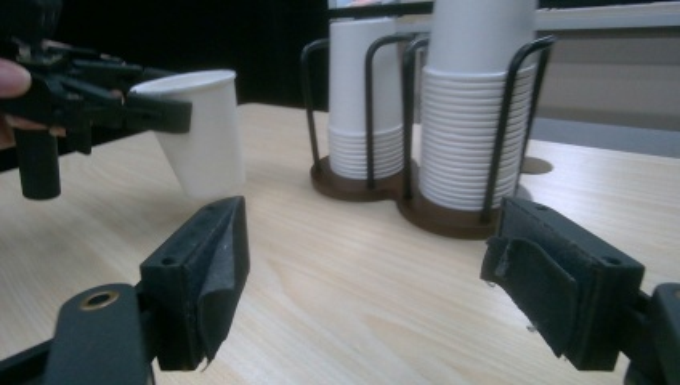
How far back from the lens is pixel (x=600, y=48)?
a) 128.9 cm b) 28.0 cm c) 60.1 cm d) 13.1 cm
a

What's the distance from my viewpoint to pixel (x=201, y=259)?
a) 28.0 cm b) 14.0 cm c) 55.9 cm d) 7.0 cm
d

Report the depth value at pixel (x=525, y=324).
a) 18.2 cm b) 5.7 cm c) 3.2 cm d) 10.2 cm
a

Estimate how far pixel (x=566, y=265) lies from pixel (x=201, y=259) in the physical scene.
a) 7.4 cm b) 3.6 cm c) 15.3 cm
a

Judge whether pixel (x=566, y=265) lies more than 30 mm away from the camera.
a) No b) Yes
b

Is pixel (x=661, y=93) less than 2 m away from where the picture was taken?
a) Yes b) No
a

